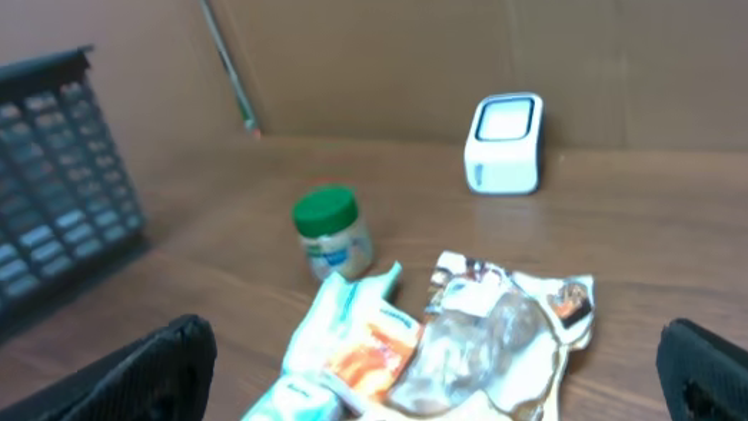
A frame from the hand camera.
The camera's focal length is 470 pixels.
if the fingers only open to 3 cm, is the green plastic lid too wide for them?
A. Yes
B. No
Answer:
A
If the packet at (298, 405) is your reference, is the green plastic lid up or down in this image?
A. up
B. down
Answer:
A
